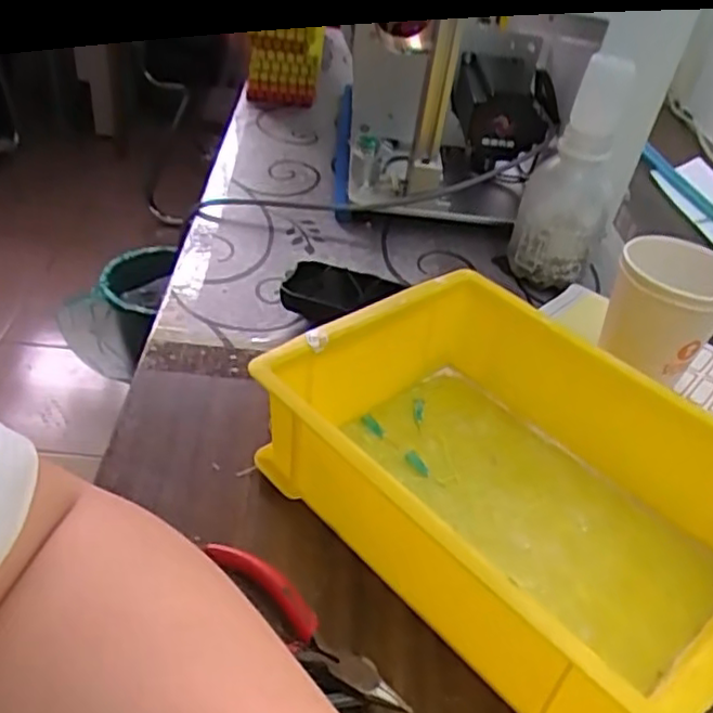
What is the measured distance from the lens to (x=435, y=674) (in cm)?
32.0

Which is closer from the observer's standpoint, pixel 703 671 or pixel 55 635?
pixel 55 635

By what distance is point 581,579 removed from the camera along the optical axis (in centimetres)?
36.3

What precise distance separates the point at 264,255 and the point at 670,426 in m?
0.337

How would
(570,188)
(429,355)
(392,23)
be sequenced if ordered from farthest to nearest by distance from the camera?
(392,23) → (570,188) → (429,355)

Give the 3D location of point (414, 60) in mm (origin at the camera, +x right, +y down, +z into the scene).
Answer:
(55, -279, 667)

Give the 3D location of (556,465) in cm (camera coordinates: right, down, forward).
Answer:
(11.9, 6.5, 42.3)

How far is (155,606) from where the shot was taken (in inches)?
9.18

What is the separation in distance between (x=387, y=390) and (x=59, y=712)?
0.913 ft

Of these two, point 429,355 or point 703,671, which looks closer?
point 703,671

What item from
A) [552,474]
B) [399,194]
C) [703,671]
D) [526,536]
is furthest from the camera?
[399,194]

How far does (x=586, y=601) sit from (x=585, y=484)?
0.079m

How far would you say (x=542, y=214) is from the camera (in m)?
0.553

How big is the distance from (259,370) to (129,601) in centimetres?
14.3

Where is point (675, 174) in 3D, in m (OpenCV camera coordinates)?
(0.364, -0.207, 0.806)

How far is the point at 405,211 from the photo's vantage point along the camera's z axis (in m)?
0.632

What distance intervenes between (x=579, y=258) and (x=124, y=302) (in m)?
0.880

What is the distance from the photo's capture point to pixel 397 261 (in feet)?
1.958

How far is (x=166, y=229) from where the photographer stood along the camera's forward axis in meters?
1.861

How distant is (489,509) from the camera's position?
390 millimetres

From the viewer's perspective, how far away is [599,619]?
13.62 inches

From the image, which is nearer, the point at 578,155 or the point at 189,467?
the point at 189,467

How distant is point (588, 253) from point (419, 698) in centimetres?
38.7
